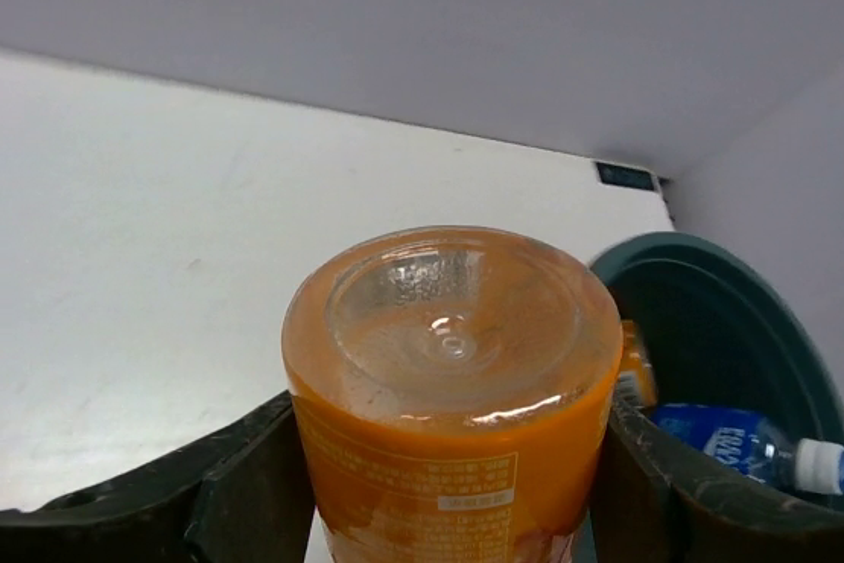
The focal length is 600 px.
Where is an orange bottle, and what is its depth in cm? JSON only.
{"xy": [453, 352], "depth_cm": 10.7}
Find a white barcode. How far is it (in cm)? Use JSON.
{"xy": [630, 379], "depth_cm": 42.7}
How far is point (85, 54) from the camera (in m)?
0.453
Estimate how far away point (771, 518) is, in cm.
6.5
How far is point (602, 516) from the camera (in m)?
0.121
